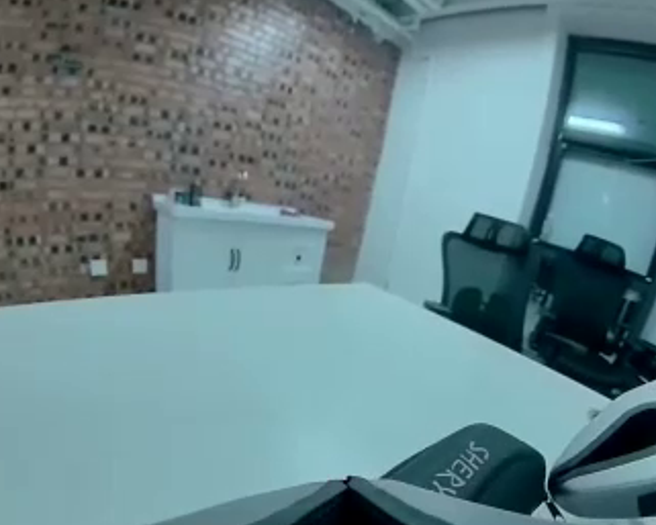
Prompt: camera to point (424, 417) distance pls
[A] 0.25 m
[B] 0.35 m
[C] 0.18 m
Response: A

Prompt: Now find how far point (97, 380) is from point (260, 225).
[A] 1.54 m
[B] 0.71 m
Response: A

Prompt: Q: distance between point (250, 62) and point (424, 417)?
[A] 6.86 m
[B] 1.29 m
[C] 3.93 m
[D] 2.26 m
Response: D

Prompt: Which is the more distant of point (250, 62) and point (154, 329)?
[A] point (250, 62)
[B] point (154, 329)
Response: A

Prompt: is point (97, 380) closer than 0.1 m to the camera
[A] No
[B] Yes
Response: A

